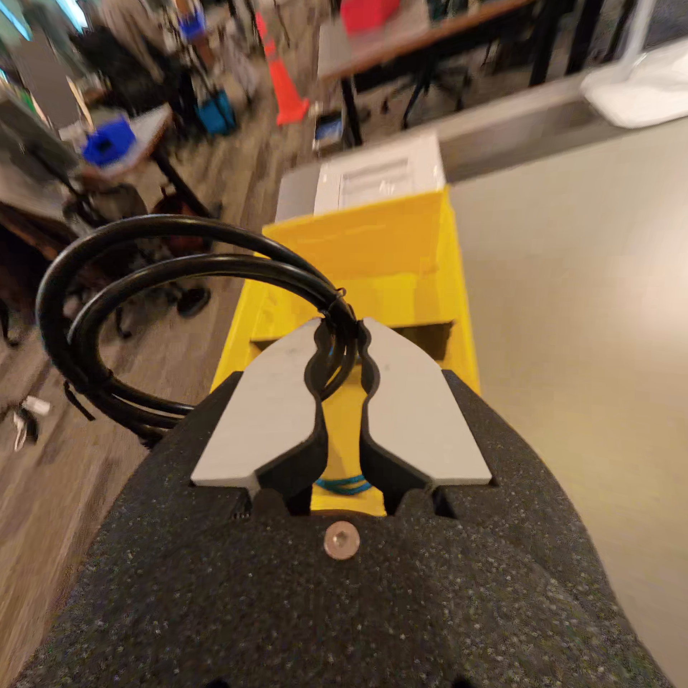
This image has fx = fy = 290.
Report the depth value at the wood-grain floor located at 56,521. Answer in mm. I'd say 1396mm.
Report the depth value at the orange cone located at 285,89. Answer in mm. I'd say 2758mm.
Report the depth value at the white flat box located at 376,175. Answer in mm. I'd say 507mm.
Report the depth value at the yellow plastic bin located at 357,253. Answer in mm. I'd say 361mm.
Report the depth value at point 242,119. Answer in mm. I'd say 3345mm.
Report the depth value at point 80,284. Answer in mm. I'd say 2317mm.
